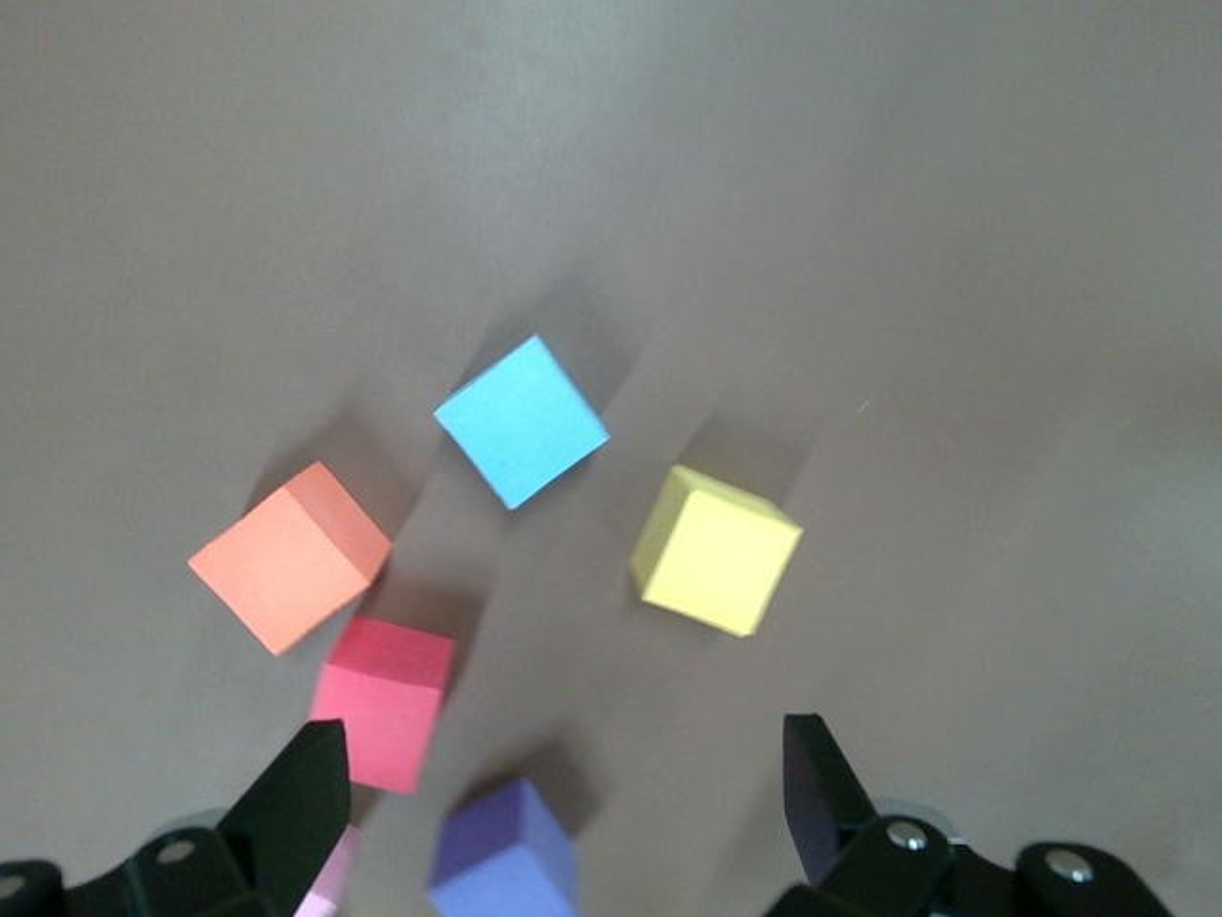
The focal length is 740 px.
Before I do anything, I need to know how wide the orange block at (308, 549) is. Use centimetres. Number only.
7.7

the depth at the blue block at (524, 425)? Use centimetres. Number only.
34.3

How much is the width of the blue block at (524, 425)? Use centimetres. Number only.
5.8

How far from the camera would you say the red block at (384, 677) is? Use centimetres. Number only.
36.5

